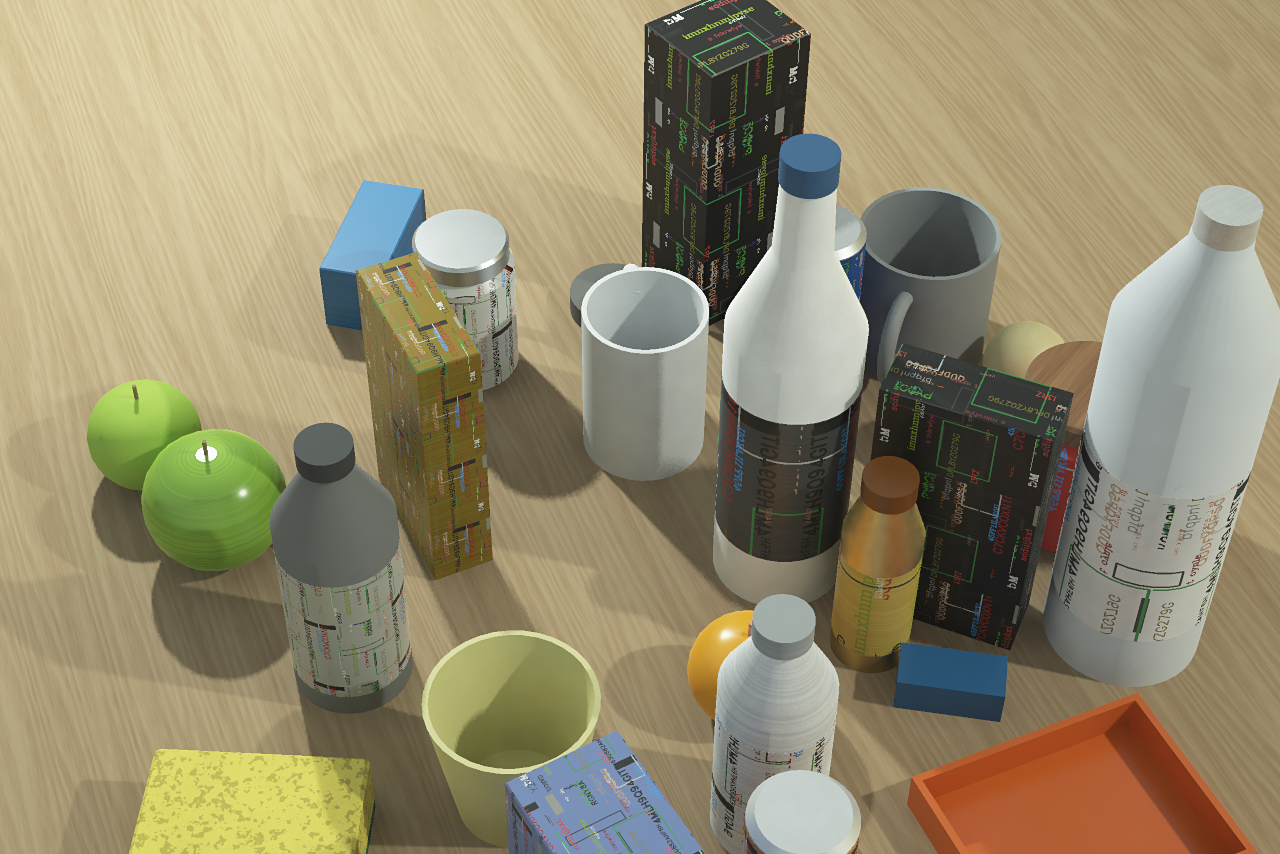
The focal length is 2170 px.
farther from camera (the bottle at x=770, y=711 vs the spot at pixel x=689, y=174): the spot at pixel x=689, y=174
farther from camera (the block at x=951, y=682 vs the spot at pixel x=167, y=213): the spot at pixel x=167, y=213
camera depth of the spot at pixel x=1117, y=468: 1.11 meters
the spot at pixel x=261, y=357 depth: 1.39 meters
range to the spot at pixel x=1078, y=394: 1.23 meters
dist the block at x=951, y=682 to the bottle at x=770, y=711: 0.18 meters
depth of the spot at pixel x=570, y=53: 1.62 meters
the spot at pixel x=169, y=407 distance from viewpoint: 1.28 meters
